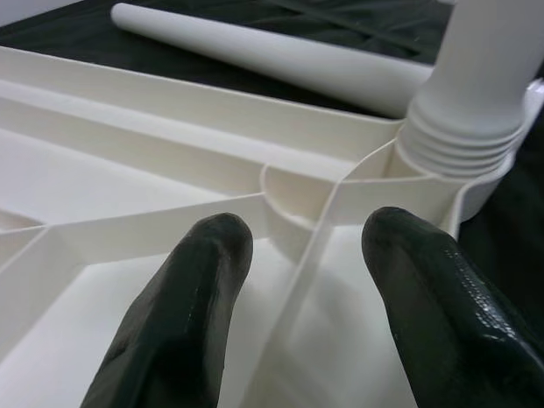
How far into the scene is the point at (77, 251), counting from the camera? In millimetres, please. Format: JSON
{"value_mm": 170}
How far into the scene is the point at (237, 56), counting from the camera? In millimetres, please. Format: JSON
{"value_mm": 288}
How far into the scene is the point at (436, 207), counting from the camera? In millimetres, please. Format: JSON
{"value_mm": 174}
